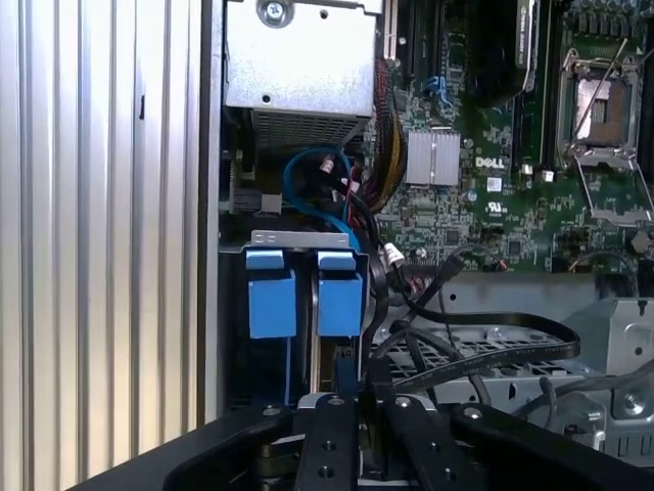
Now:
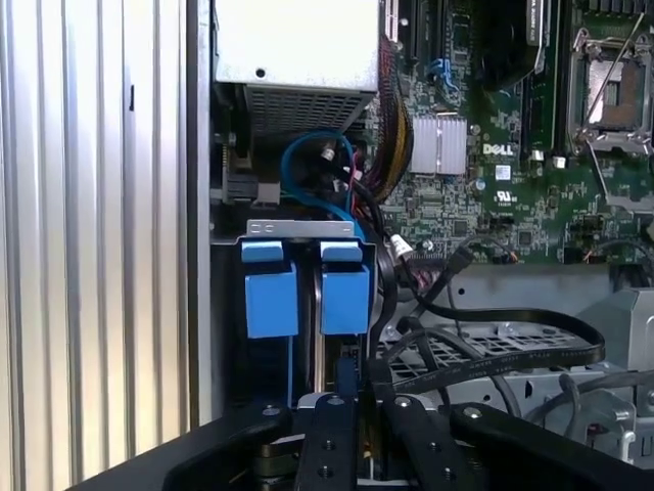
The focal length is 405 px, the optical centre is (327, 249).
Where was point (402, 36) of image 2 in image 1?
[399, 54]
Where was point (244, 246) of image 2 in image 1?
[248, 254]
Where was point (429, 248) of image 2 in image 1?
[422, 255]
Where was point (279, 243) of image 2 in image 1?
[280, 253]
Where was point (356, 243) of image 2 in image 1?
[350, 254]
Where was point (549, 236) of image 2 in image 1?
[537, 246]
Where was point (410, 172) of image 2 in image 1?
[405, 183]
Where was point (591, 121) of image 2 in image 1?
[579, 137]
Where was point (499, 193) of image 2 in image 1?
[490, 204]
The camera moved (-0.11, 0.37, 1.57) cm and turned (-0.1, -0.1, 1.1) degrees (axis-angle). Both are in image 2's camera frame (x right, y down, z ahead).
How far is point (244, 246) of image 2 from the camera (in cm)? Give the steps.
Same point in image 1: (248, 254)
Lens distortion: small
Without the rotation = (248, 254) rotated by (0.1, 0.1, -1.1) degrees = (249, 255)
Shift in y = 255 - 246 = 9 px, too small to triangulate
Depth ≈ 15.9 cm
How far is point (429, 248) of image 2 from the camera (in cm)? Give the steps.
Same point in image 1: (422, 255)
Lens distortion: small
Without the rotation = (422, 255) rotated by (0.1, 0.1, -1.1) degrees = (423, 252)
Shift in x = 423 - 429 = -6 px, too small to triangulate
Depth ≈ 31.6 cm
